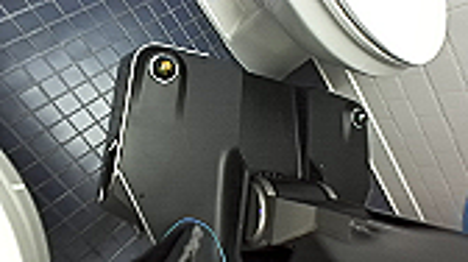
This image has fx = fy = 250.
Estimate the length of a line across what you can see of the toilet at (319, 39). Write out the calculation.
Real size ~ 55.5 cm
Endpoints: (224, 39), (441, 39)
Size in the image = 441 - 224 = 217 px
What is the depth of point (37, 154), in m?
0.606
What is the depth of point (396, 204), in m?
1.169
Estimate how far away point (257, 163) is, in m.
0.564
